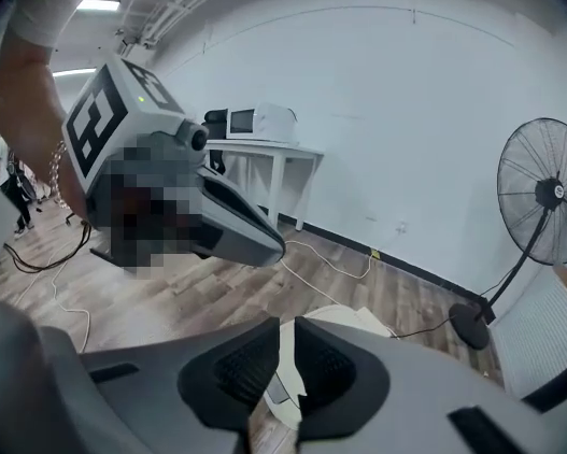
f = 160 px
Query: What's the length of the vector from the bin near [343, 317] to point [310, 208] in centimetres? No need to be exact. Number only.
Result: 128
Query: Determine whether the bin near [343, 317] is positioned at a distance of less than 20 cm from the camera. True or false?
Result: False
Query: At what distance from the camera does point [310, 208] appear in centimetres? No need to be exact. Number only.
Result: 158
Query: Measure the white table near [260, 147] to point [251, 254], straight line. Answer in centimetres. No need to be exact. Number only.
Result: 100
